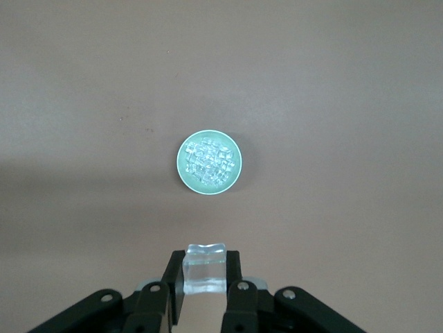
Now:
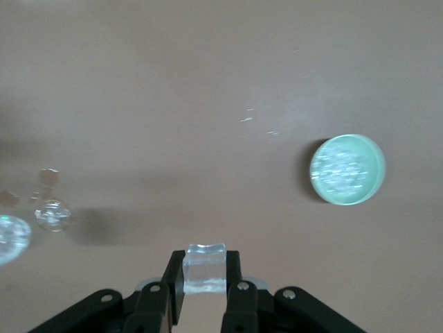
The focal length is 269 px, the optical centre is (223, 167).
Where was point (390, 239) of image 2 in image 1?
[264, 225]
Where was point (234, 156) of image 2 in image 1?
[116, 150]
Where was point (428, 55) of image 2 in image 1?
[289, 56]
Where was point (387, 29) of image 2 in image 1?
[251, 32]
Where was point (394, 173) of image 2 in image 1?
[265, 165]
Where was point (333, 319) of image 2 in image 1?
on the gripper
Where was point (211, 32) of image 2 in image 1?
[88, 36]
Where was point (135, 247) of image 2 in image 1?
[29, 235]
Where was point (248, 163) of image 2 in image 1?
[128, 156]
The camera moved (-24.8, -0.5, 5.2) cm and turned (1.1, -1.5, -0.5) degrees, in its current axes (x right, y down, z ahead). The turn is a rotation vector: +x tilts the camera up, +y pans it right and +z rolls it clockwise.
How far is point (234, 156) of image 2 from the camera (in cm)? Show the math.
In image 1: (116, 150)
Lens distortion: small
Corrected for the turn = (116, 150) rotated by (-1.1, 1.5, 0.5) degrees = (124, 154)
Parallax in x = 124 - 234 = -110 px
Pixels from centre = 124 - 223 = -99 px
Depth = (focal length × move right - pixels from centre × move ahead) / parallax = (269 × (-24.8) - (-99) × 5.2) / (-110) = (-6671.2 - (-514.8)) / (-110) = -6156.4 / (-110) = 56.0 cm
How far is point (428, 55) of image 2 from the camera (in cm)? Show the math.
In image 1: (289, 56)
Lens distortion: small
Corrected for the turn = (289, 56) rotated by (-1.1, 1.5, 0.5) degrees = (297, 62)
Parallax in x = 297 - 428 = -131 px
Pixels from centre = 297 - 223 = 74 px
Depth = (focal length × move right - pixels from centre × move ahead) / parallax = (269 × (-24.8) - 74 × 5.2) / (-131) = (-6671.2 - 384.8) / (-131) = -7056 / (-131) = 53.9 cm
